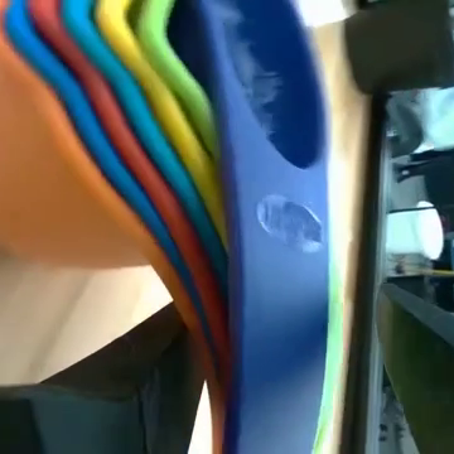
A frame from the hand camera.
[request] right shift needed to reach the stacked handles at 237,315? Answer in JSON.
[reply] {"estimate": false}
